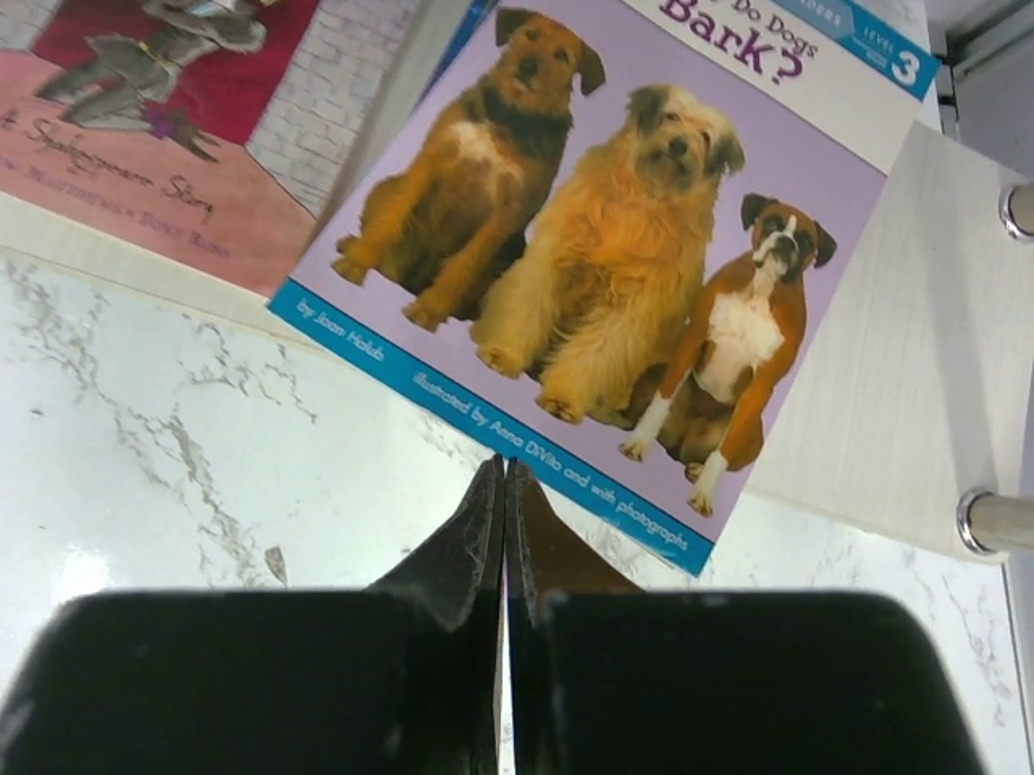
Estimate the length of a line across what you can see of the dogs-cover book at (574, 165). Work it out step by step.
Physical size ≈ 15.1 cm
Endpoints: (438, 81), (820, 319)
Size in the image = √((820 − 438)² + (319 − 81)²) = 450 px
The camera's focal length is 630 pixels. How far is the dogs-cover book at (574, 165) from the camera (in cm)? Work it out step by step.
Distance from the camera = focal length × physical size ÷ size in the image = 630 × 15.1 ÷ 450 = 21.1 cm
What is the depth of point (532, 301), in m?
0.198
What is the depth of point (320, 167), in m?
0.210
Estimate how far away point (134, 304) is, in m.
0.259
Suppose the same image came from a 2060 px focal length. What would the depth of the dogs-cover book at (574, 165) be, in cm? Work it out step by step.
Distance from the camera = focal length × physical size ÷ size in the image = 2060 × 15.1 ÷ 450 = 69.1 cm
